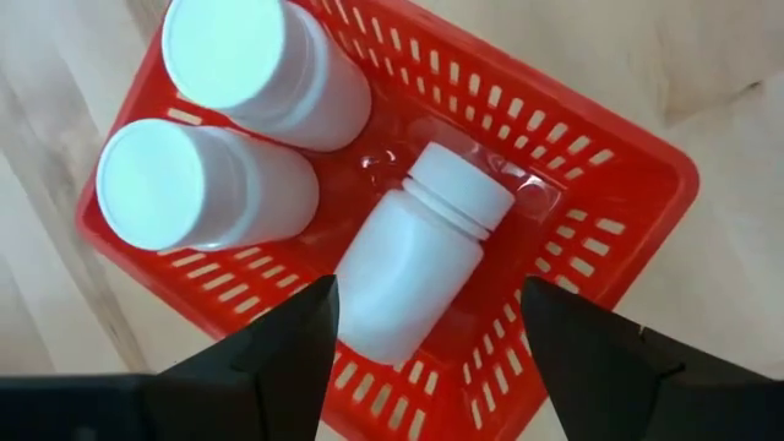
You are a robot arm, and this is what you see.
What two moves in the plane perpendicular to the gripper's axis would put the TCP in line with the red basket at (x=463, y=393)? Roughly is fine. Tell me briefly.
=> It's 15 millimetres to the right and 55 millimetres down.
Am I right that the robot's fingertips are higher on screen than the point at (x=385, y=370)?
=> Yes.
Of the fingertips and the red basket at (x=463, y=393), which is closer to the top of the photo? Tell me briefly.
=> The fingertips are nearer the top of the photo than the red basket at (x=463, y=393).
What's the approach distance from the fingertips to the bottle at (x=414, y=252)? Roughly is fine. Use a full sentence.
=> Ignoring sideways offset, the bottle at (x=414, y=252) is ahead of the fingertips along the tool axis by 18 millimetres.
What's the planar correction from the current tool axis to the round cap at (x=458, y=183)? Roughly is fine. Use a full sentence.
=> Centering the claw on the round cap at (x=458, y=183) means moving it 10 millimetres to the right and 25 millimetres up.
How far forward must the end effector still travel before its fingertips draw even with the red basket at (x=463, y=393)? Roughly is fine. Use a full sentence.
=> Along where the gripper points, the separation between its tips and the red basket at (x=463, y=393) is 21 millimetres.
